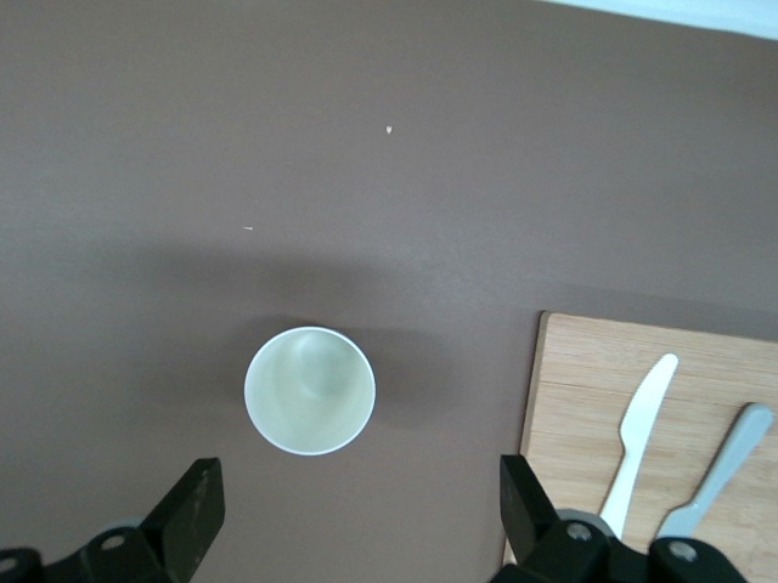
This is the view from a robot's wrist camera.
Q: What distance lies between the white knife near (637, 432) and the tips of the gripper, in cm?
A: roughly 27.4 cm
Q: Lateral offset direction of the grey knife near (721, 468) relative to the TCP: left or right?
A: right
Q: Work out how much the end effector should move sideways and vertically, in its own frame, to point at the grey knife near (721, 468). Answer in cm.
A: 26.2 cm to the right, then 9.4 cm down
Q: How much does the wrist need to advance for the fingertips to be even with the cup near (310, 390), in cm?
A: roughly 18.8 cm
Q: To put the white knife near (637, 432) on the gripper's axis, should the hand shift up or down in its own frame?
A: down
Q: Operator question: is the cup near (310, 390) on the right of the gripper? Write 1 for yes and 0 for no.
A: 0
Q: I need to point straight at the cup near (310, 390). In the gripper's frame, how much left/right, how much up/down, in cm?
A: 4.8 cm to the left, then 3.5 cm down
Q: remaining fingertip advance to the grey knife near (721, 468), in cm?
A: roughly 17.7 cm
